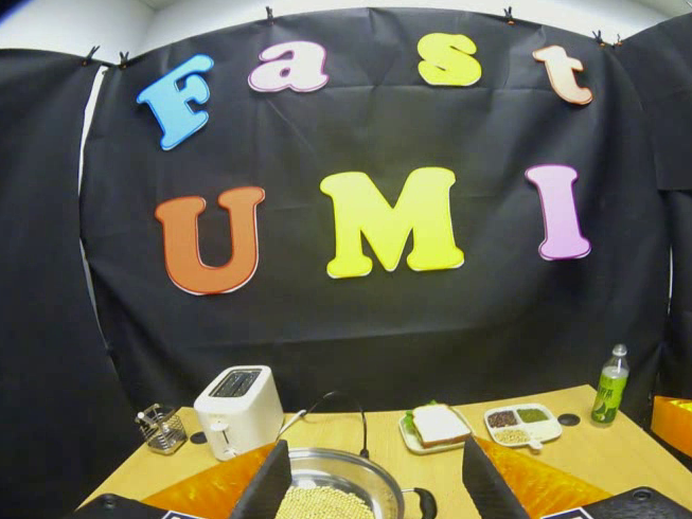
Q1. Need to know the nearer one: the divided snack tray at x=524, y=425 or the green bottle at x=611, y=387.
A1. It looks like the green bottle is nearer.

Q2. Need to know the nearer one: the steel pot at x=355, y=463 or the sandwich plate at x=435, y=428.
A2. It looks like the steel pot is nearer.

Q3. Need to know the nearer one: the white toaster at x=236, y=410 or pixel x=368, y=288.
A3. It looks like the white toaster at x=236, y=410 is nearer.

